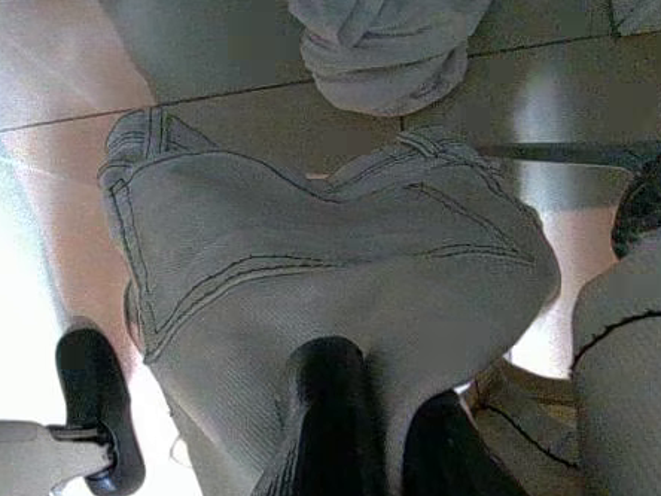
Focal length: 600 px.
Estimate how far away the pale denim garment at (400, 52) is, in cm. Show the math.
Actual size ≈ 16.5 cm
Endpoints: (301, 52), (466, 52)
Size in the image = 466 - 301 = 165 px
Distance = focal length × actual size / size in the image = 600 × 16.5 / 165 = 60.0 cm
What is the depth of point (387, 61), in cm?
57.3
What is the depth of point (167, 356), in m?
0.136
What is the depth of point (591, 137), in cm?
61.1
